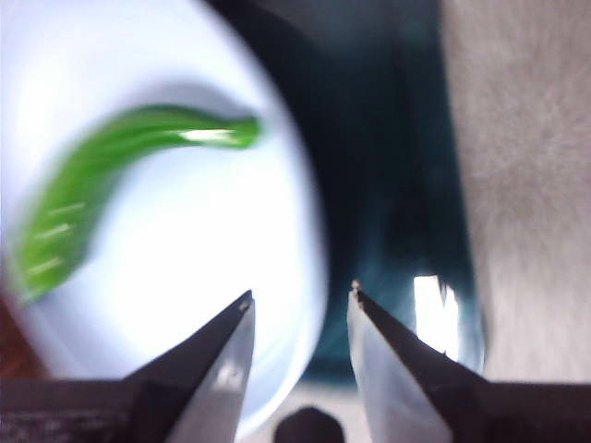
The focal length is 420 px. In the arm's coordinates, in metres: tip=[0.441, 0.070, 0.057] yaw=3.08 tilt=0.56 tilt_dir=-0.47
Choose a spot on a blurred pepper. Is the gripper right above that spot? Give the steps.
Blurred pepper: pixel (102, 188)
Going straight down, the gripper lands at: (357, 285)
Gap right in the image ≈ -0.109 m
Gap up in the image ≈ 0.032 m
Image right, in the arm's axes = (cos(yaw), sin(yaw)) = (cos(3.08), sin(3.08)) = (-0.998, 0.062)
Image up, in the arm's axes = (-sin(yaw), cos(yaw)) = (-0.062, -0.998)
Move = gap right × image right + gap up × image up = -0.109 × (-0.998, 0.062) + 0.032 × (-0.062, -0.998) = (0.107, -0.039) m
Target = tip + move = (0.441, 0.070) + (0.107, -0.039) = (0.548, 0.031) m
Length of the move = √(0.107² + (-0.039)²) = 0.114 m
Lined up (within 0.02 m)? 0.114 ≥ 0.02, so no
